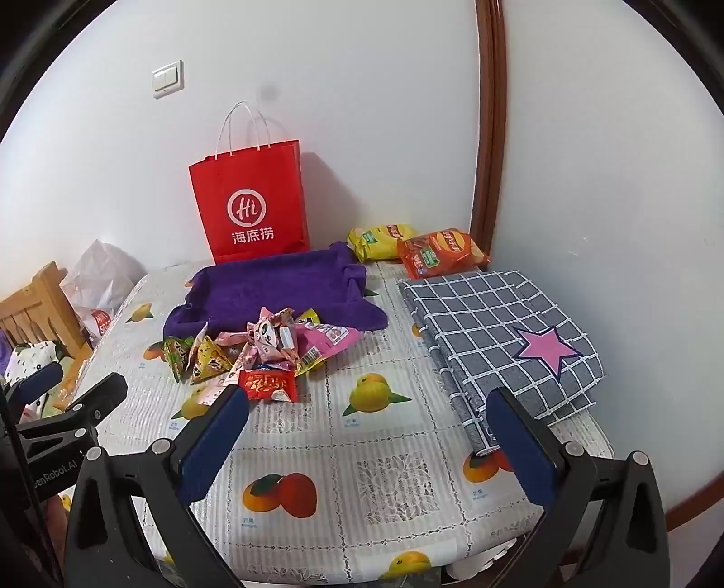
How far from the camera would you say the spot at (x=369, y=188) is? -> 0.659 metres
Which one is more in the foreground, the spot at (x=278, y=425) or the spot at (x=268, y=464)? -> the spot at (x=268, y=464)
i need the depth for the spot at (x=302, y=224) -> 0.569 metres
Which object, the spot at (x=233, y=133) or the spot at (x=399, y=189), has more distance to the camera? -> the spot at (x=399, y=189)
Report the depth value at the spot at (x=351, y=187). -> 0.649 metres
